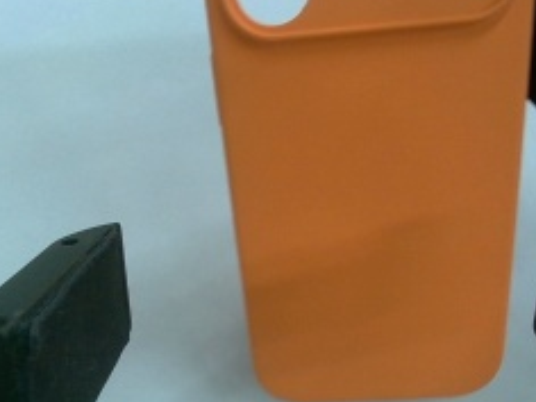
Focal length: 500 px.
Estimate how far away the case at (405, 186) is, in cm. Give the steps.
Actual size ≈ 7.3 cm
Endpoints: (230, 186), (516, 186)
Size in the image = 516 − 230 = 286 px
Depth = focal length × actual size ÷ size in the image = 500 × 7.3 ÷ 286 = 12.8 cm
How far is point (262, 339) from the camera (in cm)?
14.2
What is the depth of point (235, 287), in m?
0.206
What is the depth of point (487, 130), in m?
0.120
